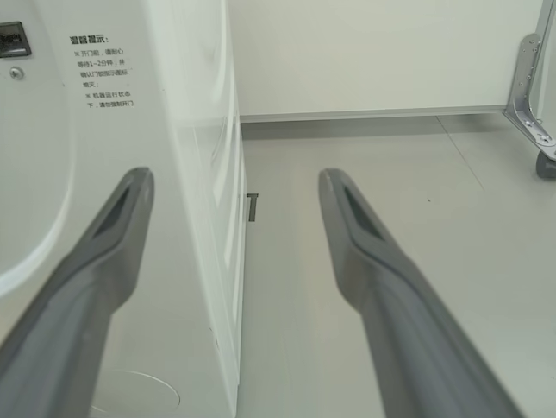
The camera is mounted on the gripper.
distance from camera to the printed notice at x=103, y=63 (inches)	9.1
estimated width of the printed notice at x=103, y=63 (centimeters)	3.0
